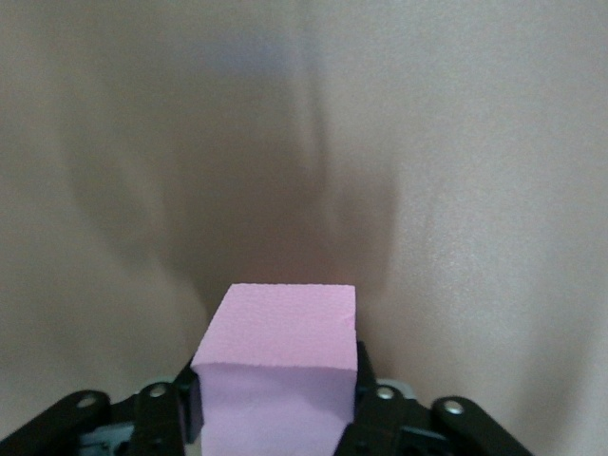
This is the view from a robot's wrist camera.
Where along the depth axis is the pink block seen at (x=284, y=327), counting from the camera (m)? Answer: 0.137 m.
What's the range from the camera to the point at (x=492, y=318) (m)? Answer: 0.170 m.
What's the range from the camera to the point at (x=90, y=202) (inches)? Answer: 6.7 in.
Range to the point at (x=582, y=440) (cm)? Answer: 18.5 cm.
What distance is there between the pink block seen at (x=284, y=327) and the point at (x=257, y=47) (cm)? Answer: 10.8 cm.
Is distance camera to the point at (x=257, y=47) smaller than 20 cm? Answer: Yes.
